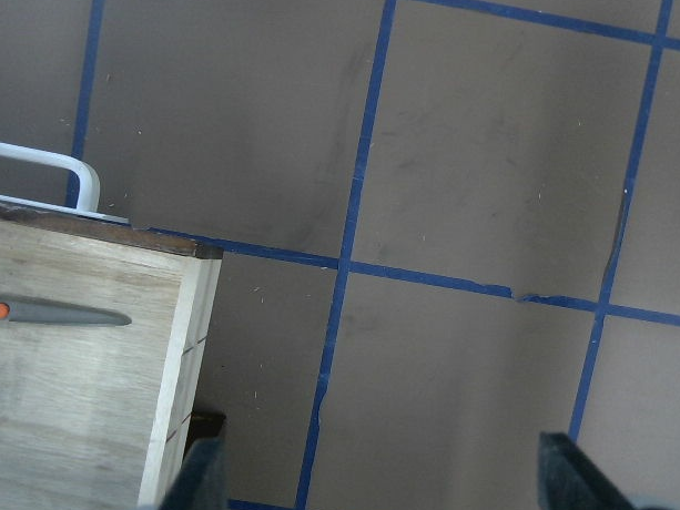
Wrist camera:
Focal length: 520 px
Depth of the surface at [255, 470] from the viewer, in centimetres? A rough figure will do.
The depth is 47 cm.

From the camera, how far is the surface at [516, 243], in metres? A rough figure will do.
About 0.46 m.

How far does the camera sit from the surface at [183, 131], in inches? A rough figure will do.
The surface at [183, 131] sits about 17 in away.

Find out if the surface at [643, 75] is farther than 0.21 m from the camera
yep

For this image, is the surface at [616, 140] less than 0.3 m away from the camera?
nope

